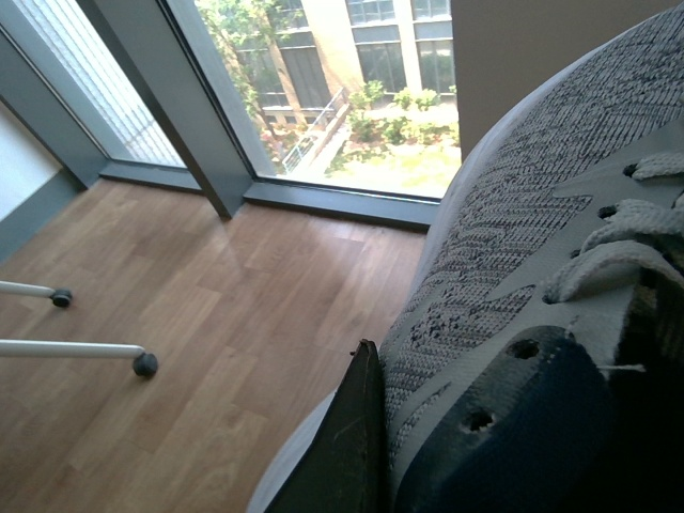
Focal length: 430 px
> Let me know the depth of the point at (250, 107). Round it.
125 cm.
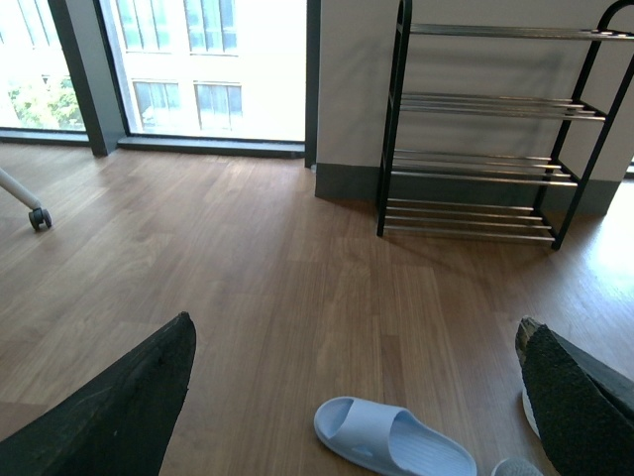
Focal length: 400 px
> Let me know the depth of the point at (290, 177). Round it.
145 cm.
